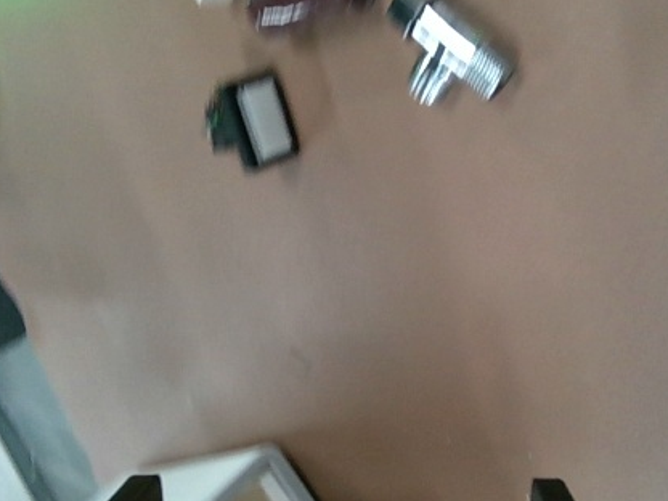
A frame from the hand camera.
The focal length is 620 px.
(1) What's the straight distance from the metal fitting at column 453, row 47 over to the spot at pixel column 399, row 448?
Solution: 27.8 centimeters.
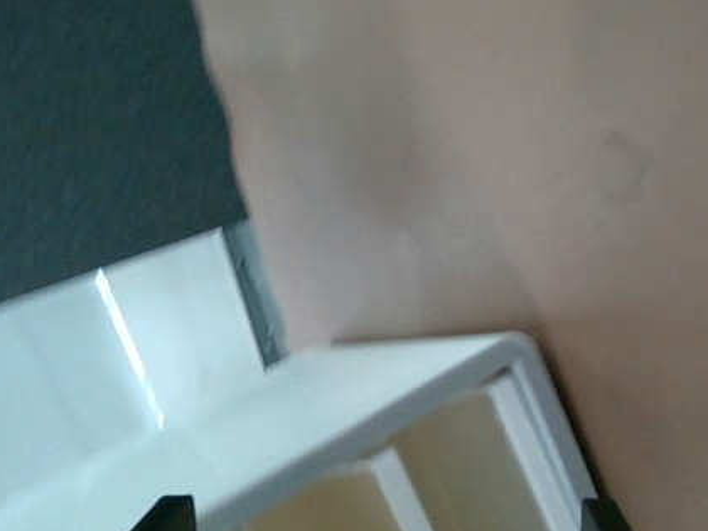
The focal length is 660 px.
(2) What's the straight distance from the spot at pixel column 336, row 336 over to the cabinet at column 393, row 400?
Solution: 32.8 centimeters.
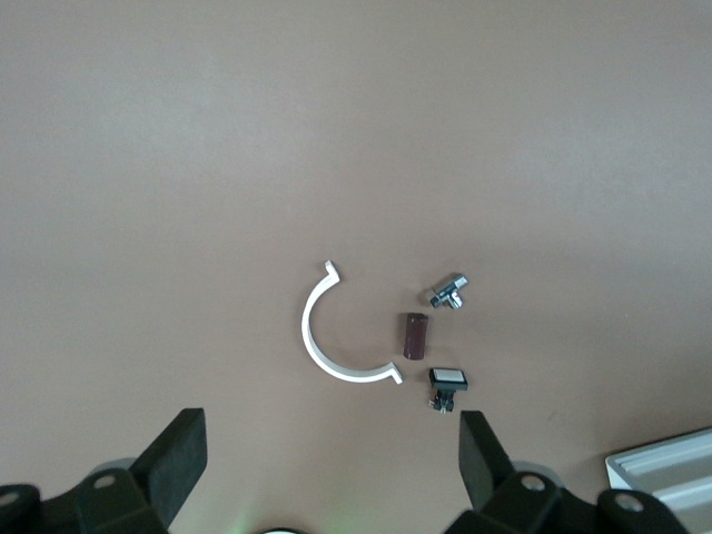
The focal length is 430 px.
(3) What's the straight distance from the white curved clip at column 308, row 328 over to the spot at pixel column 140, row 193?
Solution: 28.9 centimeters.
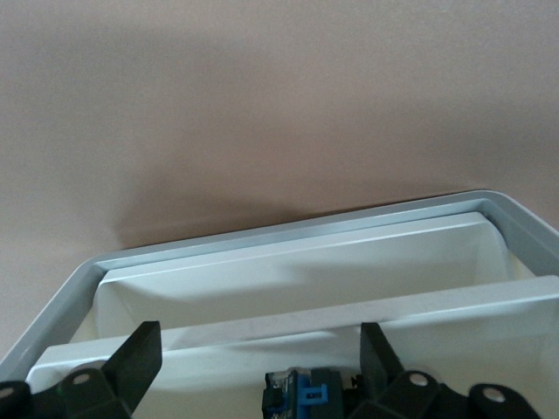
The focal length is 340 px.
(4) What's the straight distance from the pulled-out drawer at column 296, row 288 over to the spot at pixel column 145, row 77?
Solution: 15.7 centimeters.
